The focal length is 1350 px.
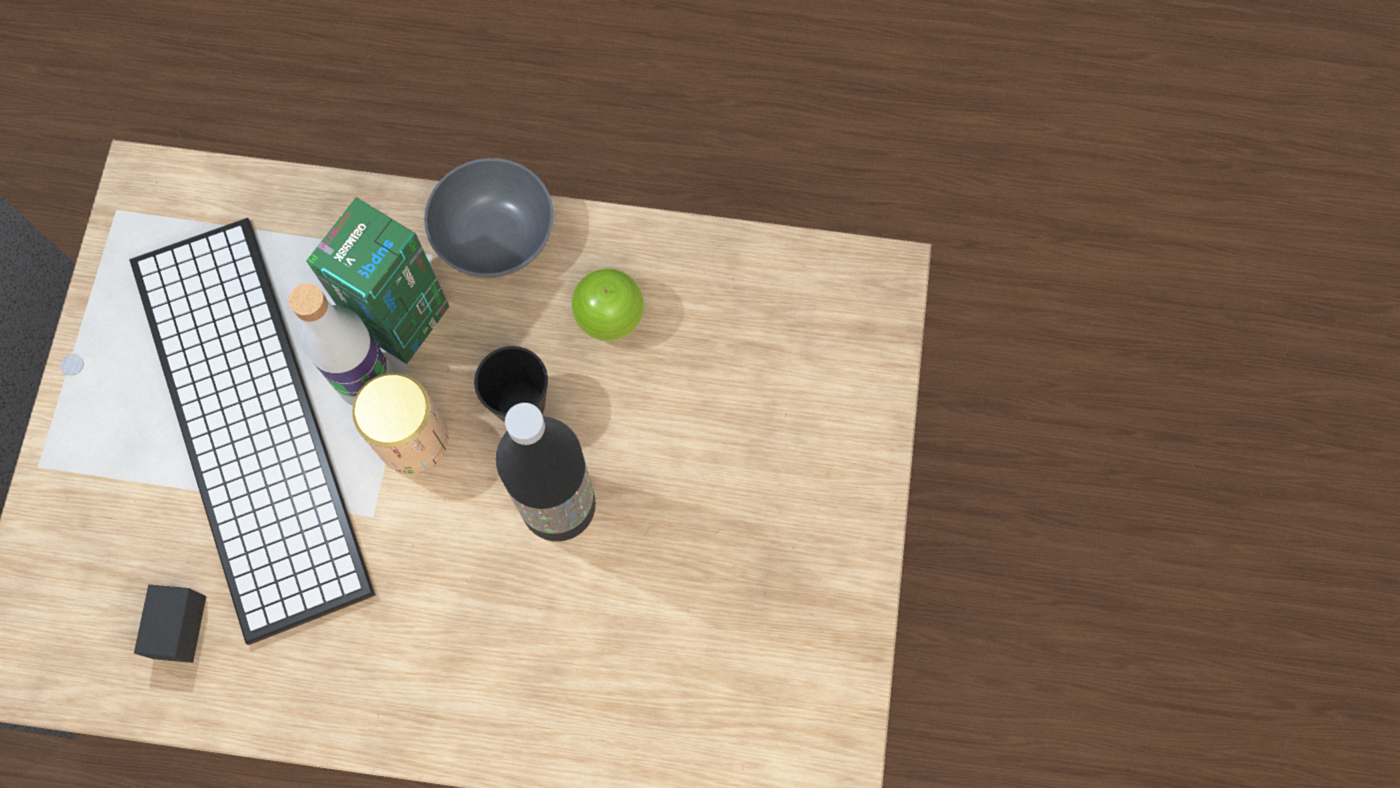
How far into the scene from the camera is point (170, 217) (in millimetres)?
1455

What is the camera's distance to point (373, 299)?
124.3 cm

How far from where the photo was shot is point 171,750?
6.937ft

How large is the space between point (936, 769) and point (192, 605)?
49.06 inches

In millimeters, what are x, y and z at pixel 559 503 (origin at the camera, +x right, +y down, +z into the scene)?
(-125, 98, 1206)

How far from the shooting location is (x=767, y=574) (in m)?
1.34

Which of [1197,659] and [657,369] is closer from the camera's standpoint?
[657,369]

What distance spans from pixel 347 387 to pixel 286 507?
0.14 meters

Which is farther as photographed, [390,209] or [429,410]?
[390,209]

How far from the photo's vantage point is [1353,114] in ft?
8.10

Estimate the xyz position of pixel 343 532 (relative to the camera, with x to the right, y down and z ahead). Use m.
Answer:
(-0.353, 0.137, 1.340)

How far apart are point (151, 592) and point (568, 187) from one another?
1.29m

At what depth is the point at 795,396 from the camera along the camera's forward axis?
1401 mm

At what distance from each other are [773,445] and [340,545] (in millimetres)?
443

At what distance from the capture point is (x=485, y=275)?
138.5 centimetres

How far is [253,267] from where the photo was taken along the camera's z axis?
1420 mm

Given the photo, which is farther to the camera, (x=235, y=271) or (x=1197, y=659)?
(x=1197, y=659)
